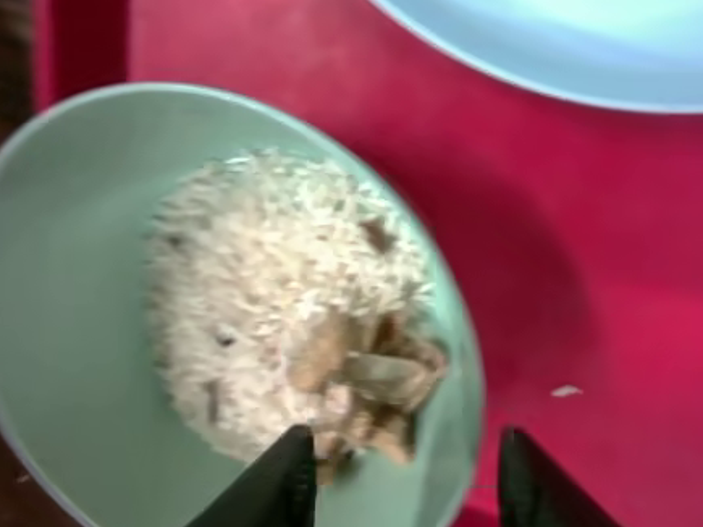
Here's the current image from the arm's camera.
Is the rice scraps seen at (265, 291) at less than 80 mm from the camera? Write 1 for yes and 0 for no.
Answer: 0
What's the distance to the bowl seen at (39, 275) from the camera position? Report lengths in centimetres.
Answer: Somewhere near 12.9 cm.
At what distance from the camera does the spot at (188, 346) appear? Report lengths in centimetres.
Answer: Approximately 15.2 cm.
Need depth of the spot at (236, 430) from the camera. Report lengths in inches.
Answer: Roughly 5.9 in from the viewpoint.
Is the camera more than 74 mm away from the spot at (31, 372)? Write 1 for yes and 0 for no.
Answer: 1
